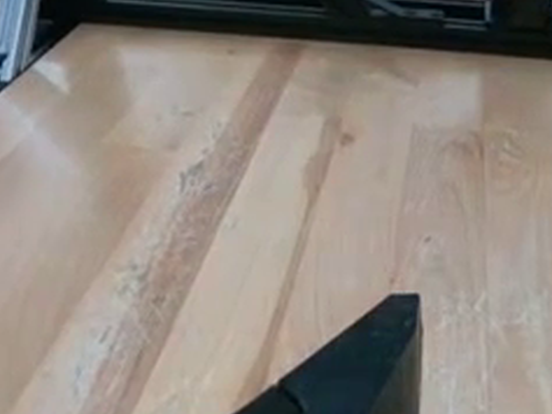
How far back from the lens is pixel (150, 29) (cm)? Round it.
Answer: 64 centimeters.
Give the range difference of pixel (47, 31) relative to pixel (483, 389). (Unit: cm) Round it.
Answer: 32 centimeters.
does pixel (506, 224) sit closer to the lens than pixel (262, 380) does
Answer: Nope.
Estimate how far from the lens pixel (10, 224) is. (Unit: cm) Round it.
Answer: 43 centimeters.
Please report the distance between the lens and pixel (448, 408). (Unit: cm) Round it.
Answer: 30 centimeters.
